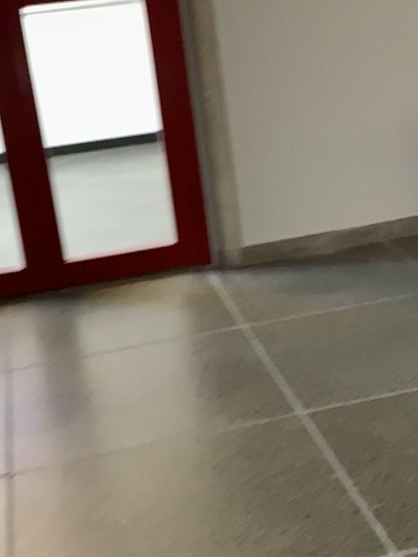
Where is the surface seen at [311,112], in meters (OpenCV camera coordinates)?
(0.38, -0.61, 3.85)

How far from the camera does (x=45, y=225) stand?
3803 mm

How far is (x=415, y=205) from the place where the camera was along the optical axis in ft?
13.2

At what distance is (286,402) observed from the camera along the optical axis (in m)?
2.73

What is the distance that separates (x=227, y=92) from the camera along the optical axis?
12.4ft

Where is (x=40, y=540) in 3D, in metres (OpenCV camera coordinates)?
(-0.35, 0.54, 2.25)

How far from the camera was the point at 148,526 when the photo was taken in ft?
7.39

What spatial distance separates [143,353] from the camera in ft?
10.4

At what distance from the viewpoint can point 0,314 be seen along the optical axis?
12.2 feet

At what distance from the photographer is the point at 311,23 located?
12.3 ft

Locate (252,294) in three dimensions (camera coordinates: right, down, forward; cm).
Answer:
(15, 5, 360)

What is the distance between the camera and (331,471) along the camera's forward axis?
2.37 metres
